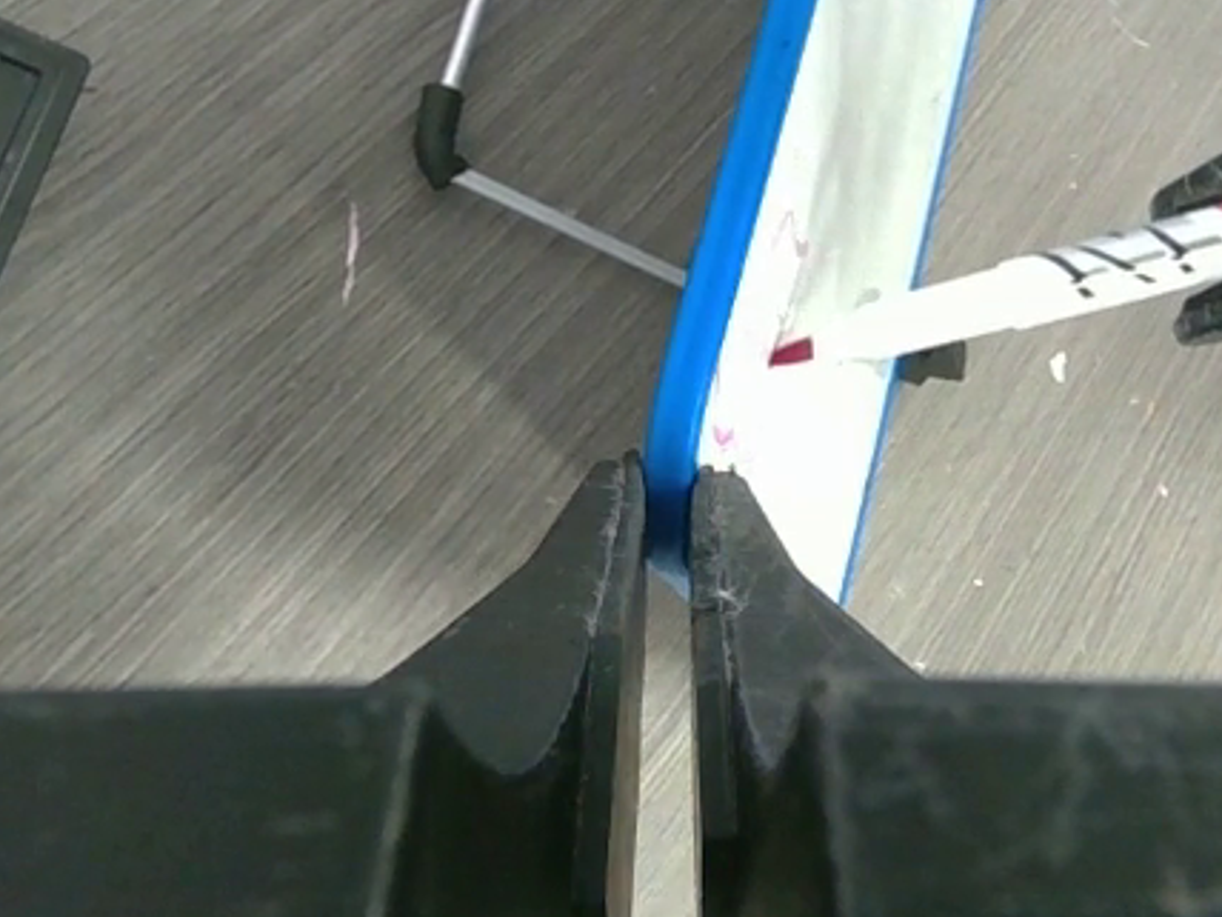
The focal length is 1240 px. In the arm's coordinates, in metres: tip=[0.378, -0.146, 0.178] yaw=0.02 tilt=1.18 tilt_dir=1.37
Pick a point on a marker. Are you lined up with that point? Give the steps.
Marker: pixel (1183, 252)
Where the gripper would land if lowered vertically: (340, 574)
Offset right in the image ≈ 0.073 m
Offset up in the image ≈ 0.036 m
Image right, in the arm's axes = (cos(yaw), sin(yaw)) = (cos(0.02), sin(0.02)) = (1.000, 0.020)
Image up, in the arm's axes = (-sin(yaw), cos(yaw)) = (-0.020, 1.000)
Move = offset right × image right + offset up × image up = 0.073 × (1.000, 0.020) + 0.036 × (-0.020, 1.000) = (0.072, 0.037) m
New position = tip + move = (0.378, -0.146) + (0.072, 0.037) = (0.450, -0.109) m
Distance to move = √(0.072² + 0.037²) = 0.081 m
Lined up (within 0.02 m)? 0.081 ≥ 0.02, so no
